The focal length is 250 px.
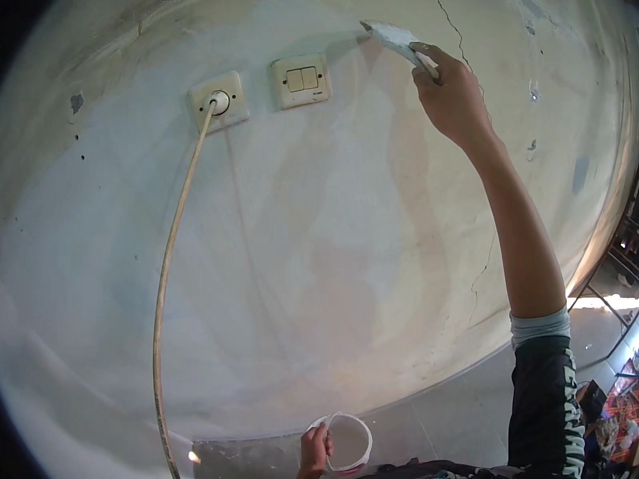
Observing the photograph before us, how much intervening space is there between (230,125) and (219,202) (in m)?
0.128

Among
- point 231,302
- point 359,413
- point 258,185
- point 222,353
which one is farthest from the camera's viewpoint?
point 359,413

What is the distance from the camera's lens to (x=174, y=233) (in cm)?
18.7

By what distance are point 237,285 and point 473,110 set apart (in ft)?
1.633

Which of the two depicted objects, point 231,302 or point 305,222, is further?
point 231,302

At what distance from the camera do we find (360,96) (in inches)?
13.19

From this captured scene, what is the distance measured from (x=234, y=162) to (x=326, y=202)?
17.3 cm

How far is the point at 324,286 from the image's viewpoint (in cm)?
52.9

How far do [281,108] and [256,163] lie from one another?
95 millimetres

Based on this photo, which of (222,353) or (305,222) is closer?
(305,222)

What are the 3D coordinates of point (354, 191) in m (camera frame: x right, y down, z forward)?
(0.062, -0.086, 0.427)

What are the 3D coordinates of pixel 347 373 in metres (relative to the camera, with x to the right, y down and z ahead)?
(0.090, 0.468, 0.764)

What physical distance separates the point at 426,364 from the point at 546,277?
96.1 centimetres

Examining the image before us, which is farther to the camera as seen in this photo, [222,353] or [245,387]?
[245,387]

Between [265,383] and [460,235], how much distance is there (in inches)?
30.19

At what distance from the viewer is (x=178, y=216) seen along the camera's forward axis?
195 mm

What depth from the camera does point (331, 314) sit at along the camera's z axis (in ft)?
1.915

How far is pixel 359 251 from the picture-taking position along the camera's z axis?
1.633ft

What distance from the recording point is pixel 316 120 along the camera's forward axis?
347 mm

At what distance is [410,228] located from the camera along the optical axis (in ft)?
1.621

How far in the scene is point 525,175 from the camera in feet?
1.565

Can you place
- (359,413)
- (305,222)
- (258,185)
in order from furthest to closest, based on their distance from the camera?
(359,413) → (305,222) → (258,185)

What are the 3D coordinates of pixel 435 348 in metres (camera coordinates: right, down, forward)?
(0.470, 0.455, 0.859)
